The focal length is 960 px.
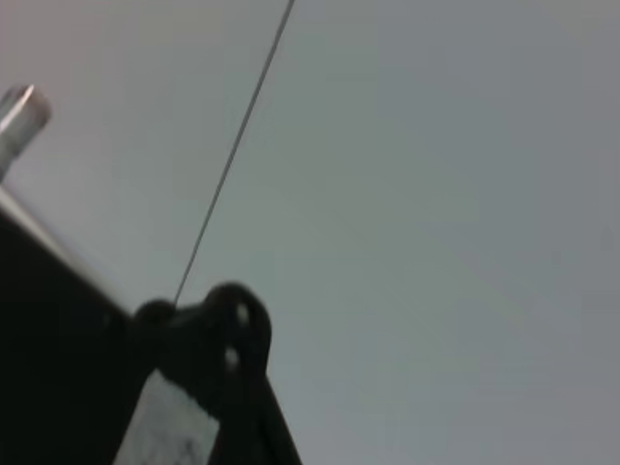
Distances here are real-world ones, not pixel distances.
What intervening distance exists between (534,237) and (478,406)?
0.091 metres

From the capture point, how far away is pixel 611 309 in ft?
1.311

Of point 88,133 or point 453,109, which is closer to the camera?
point 453,109

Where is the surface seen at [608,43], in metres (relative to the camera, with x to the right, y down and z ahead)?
(0.117, -0.074, 0.385)

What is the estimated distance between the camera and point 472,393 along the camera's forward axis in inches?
18.14

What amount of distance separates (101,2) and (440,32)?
270 mm

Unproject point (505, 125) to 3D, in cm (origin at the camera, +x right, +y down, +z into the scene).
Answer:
(8.6, -4.7, 42.7)

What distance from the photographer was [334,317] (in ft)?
1.682

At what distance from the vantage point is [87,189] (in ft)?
2.191

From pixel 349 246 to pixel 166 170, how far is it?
0.159m

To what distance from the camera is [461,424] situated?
0.470 meters

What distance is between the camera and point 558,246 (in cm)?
41.2

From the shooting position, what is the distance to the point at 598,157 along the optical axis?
395 mm

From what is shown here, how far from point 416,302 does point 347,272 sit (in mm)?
45

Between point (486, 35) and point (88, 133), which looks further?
point (88, 133)

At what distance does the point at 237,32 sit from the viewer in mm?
547

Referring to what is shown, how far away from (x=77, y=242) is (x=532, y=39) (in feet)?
1.270

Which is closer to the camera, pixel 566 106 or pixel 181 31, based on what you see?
pixel 566 106

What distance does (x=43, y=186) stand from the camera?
0.705 metres

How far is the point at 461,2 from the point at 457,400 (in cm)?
18.7

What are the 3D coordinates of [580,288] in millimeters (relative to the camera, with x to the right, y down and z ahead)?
(113, 23, 407)
